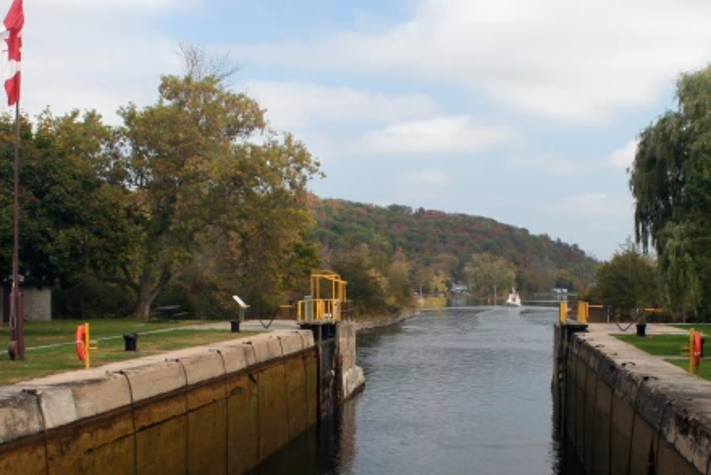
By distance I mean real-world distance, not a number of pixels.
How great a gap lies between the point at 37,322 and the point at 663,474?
3401 cm

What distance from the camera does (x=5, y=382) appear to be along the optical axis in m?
15.5

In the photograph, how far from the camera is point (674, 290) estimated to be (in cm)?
3806

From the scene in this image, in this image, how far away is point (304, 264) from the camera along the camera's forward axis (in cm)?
5455

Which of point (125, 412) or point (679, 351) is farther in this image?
point (679, 351)

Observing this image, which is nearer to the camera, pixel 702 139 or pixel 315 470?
pixel 315 470

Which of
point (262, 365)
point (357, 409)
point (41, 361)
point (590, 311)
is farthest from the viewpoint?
point (590, 311)

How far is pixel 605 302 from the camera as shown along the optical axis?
53081mm

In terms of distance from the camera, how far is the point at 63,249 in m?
29.0

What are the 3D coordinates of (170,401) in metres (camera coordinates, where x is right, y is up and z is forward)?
(-3.53, -3.13, 17.18)

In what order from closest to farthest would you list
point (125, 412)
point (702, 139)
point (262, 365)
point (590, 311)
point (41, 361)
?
point (125, 412) < point (41, 361) < point (262, 365) < point (702, 139) < point (590, 311)

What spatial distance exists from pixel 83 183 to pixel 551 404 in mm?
18296

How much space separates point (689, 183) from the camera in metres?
34.8

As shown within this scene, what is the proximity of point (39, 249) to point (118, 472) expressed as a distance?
15.9 metres

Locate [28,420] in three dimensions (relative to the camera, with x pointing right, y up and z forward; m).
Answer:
(-4.41, -2.47, 12.15)

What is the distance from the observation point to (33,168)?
2969cm

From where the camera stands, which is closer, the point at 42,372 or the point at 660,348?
the point at 42,372

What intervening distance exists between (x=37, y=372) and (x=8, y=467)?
5919mm

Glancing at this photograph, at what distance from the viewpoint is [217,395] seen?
787 inches

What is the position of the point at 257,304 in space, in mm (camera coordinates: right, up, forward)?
(-5655, -3890, 52244)

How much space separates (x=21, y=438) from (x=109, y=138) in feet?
109

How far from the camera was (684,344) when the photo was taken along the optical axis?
2759cm

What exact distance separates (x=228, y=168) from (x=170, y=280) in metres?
8.92
